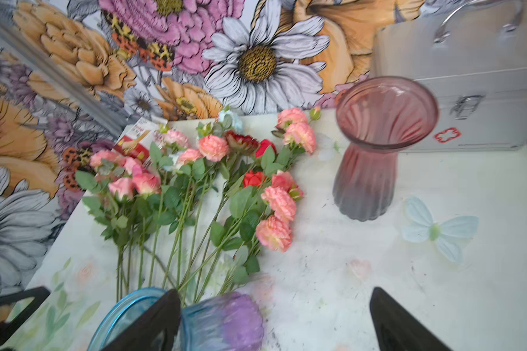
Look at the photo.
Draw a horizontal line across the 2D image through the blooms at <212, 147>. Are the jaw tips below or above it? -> Below.
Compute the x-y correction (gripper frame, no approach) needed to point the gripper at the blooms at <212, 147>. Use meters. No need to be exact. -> Left: 0.15 m, then down: 0.04 m.
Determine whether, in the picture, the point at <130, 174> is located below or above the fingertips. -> Above.
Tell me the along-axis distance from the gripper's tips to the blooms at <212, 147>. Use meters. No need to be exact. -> Approximately 0.37 m.
